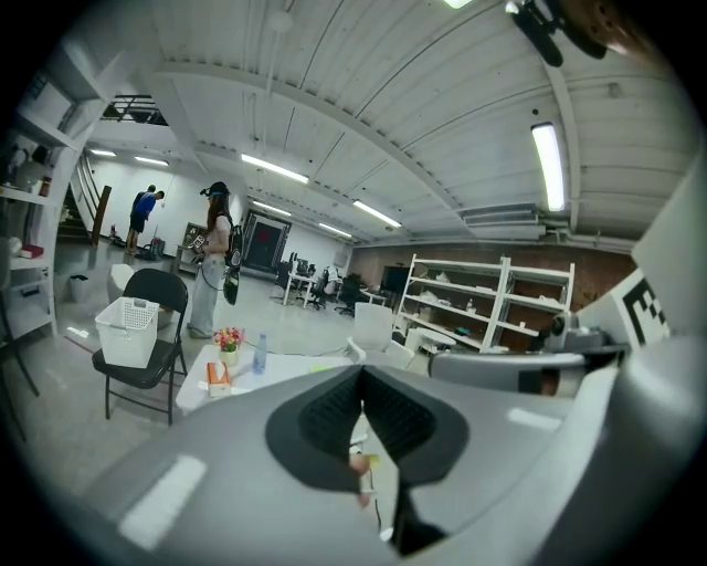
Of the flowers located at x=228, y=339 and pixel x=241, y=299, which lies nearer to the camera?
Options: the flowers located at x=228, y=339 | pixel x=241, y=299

the flowers located at x=228, y=339

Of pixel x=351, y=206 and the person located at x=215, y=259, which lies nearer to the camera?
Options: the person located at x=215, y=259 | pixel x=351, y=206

the person located at x=215, y=259

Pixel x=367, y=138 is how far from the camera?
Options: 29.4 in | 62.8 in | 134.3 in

62.8 in

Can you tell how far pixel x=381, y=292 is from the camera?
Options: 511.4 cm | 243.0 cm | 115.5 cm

511.4 cm

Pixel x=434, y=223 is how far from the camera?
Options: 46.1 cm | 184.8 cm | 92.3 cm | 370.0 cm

370.0 cm

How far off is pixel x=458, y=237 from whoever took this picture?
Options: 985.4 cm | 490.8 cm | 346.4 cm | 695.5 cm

346.4 cm

